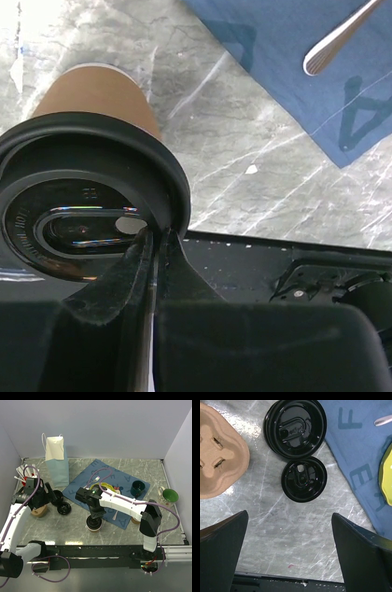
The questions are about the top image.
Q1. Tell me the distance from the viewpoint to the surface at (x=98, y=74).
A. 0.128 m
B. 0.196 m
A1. B

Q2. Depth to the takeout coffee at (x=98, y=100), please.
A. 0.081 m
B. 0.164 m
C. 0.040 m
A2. B

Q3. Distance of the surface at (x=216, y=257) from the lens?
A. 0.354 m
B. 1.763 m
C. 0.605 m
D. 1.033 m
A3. A

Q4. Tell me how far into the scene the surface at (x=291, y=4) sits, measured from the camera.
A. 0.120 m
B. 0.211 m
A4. B

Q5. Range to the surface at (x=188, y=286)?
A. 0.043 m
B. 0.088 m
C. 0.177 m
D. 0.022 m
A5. B

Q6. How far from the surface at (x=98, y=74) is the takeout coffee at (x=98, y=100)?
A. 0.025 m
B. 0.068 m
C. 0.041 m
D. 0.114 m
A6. C

